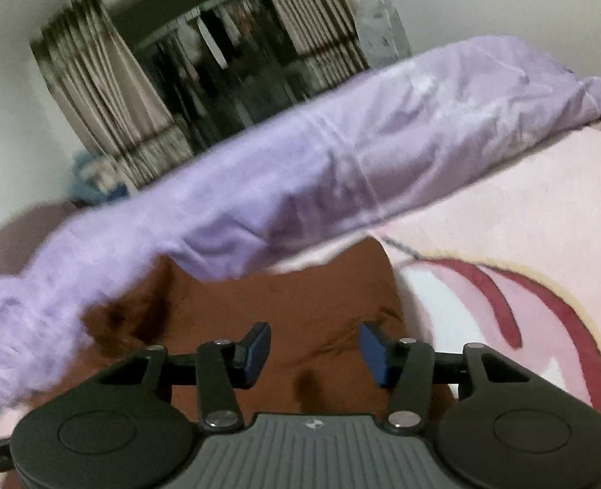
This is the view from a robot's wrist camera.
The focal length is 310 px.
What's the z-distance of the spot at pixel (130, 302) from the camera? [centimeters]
Looks like 33.1 cm.

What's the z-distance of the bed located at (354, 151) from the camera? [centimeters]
Looks like 33.4 cm.

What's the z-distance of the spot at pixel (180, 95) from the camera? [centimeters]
Looks like 268.0 cm.

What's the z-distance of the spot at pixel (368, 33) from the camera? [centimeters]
Looks like 184.6 cm.

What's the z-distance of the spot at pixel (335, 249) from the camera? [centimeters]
Looks like 33.0 cm.

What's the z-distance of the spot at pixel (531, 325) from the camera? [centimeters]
Looks like 15.3 cm.

